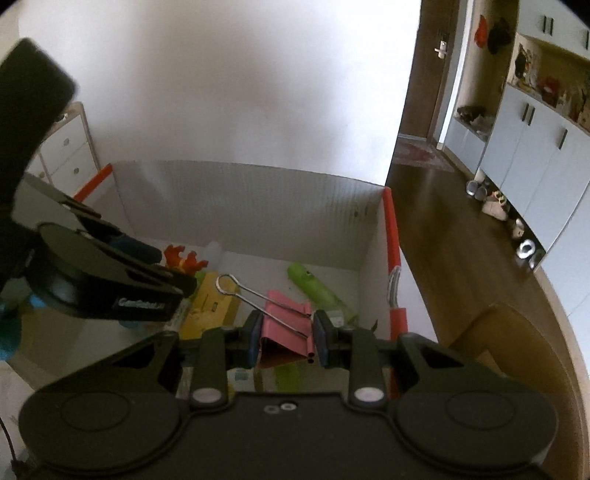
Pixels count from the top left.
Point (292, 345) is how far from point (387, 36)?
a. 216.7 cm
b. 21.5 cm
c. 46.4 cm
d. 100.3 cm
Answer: d
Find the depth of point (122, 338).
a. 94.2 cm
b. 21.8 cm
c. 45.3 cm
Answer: b
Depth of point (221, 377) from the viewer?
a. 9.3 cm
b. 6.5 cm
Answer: b
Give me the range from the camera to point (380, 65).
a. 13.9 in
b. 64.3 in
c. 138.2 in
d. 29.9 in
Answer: d
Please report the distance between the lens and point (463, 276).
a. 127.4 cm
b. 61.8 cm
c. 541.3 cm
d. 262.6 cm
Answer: a
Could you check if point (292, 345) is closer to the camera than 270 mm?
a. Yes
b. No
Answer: a
